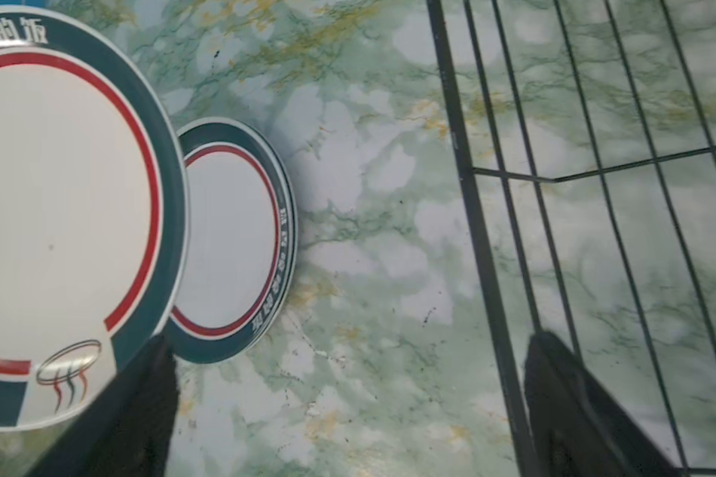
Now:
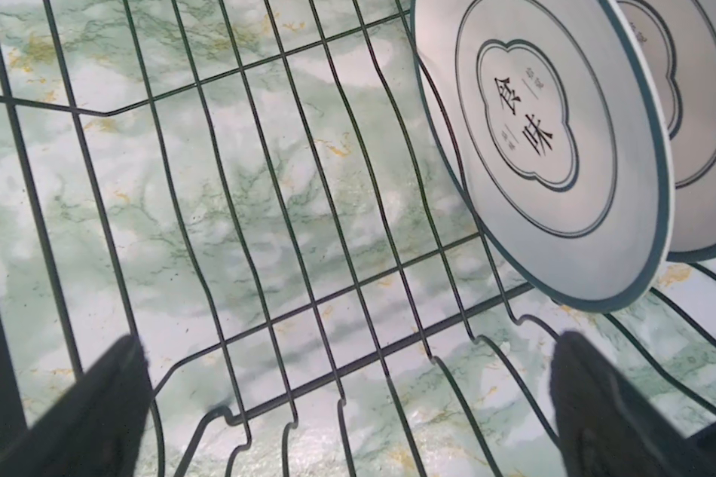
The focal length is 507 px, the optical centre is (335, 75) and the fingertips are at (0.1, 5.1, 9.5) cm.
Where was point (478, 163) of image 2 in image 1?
out of view
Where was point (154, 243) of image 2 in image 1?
[592, 320]
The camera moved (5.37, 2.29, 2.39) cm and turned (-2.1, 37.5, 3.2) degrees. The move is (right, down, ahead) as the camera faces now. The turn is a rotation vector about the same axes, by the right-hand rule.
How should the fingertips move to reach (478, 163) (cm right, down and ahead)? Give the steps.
Match in image 1: out of view, so can't triangulate
Depth by eye ≈ 27.7 cm
Right of the camera ≈ 7.8 cm
Down from the camera ≈ 4.5 cm
Offset = (right, down, depth) − fingertips = (7.8, 4.5, 27.7) − (0.1, 5.1, 9.5) = (7.7, -0.6, 18.2) cm
Between the fingers? no
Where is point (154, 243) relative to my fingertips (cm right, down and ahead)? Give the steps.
Match in image 1: (592, 320)
Lens distortion: small
With the camera's turn undone = (592, 320) rotated by (2.1, -37.5, -3.2) degrees = (250, 270)
Parallax in x = 250 − 154 = 96 px
Pixels from centre = 250 − 335 = -85 px
Depth = (focal length × move right − pixels from centre × move ahead) ÷ parallax = (507 × 5.37 − (-85) × 2.39) ÷ 96 = (2722.59 − (-203.15)) ÷ 96 = 2925.74 ÷ 96 = 30.5 cm
Right of the camera ≈ -10.9 cm
Down from the camera ≈ 9.4 cm
Offset = (right, down, depth) − fingertips = (-10.9, 9.4, 30.5) − (0.1, 5.1, 9.5) = (-11.0, 4.3, 21.0) cm
Between the fingers? no
